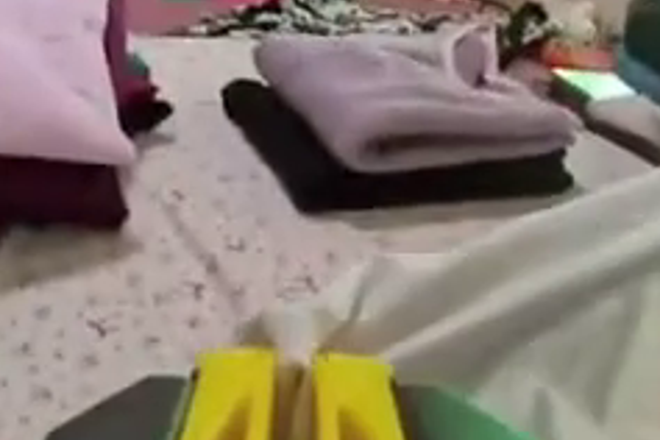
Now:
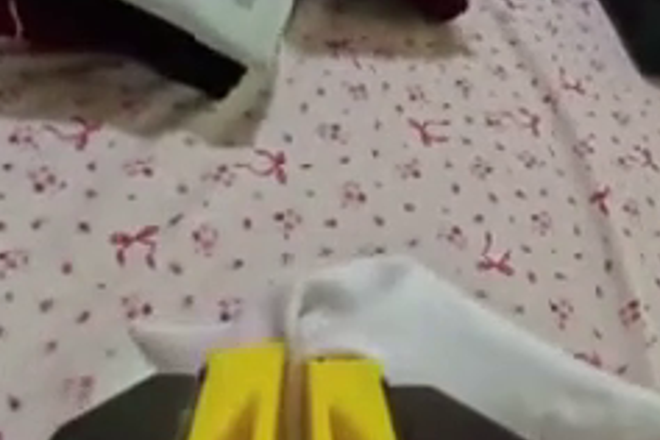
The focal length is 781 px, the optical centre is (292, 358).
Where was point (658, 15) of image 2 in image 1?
[308, 160]
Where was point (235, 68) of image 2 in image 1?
out of view
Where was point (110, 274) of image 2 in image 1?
out of view
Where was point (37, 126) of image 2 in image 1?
out of view
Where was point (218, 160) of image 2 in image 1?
out of view
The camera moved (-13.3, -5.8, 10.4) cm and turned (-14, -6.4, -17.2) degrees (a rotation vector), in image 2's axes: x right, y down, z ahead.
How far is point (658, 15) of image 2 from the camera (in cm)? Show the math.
In image 1: (308, 160)
Lens distortion: too large to triangulate
Depth ≈ 59.3 cm
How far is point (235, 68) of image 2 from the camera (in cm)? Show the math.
In image 1: out of view, so can't triangulate
Depth ≈ 41.8 cm
